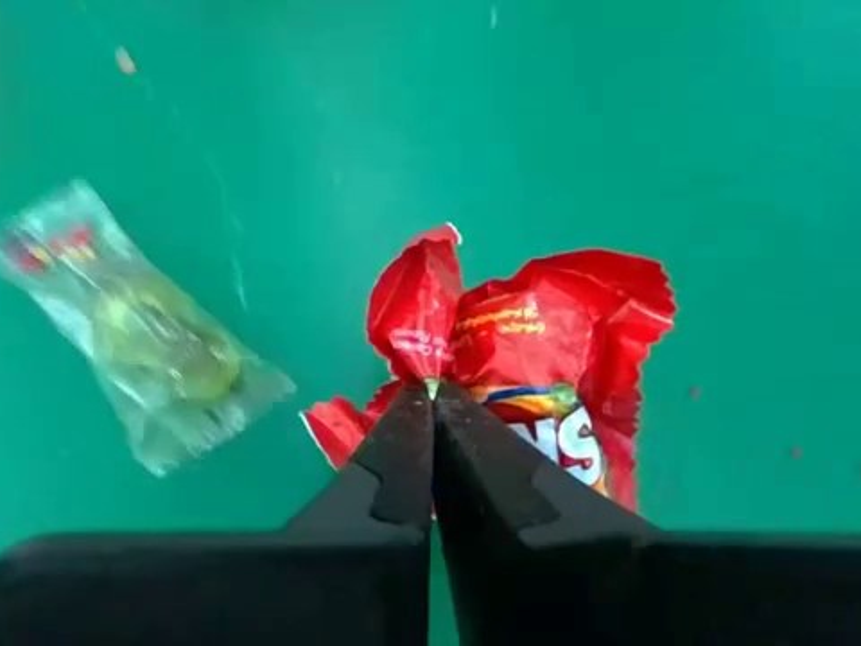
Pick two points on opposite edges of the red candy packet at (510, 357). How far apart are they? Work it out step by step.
Physical size ≈ 5.6 cm
Opposite edges: (370, 330), (639, 383)
Apparent size = √((639 - 370)² + (383 - 330)²) = 274 px
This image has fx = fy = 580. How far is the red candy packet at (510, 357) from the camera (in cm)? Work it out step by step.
Distance from the camera = focal length × physical size / apparent size = 580 × 5.6 / 274 = 11.9 cm
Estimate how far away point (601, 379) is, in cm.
11.7
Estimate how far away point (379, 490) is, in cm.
6.7
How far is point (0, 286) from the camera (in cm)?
15.4
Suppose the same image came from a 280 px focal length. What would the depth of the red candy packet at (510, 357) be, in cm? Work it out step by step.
Distance from the camera = focal length × physical size / apparent size = 280 × 5.6 / 274 = 5.7 cm
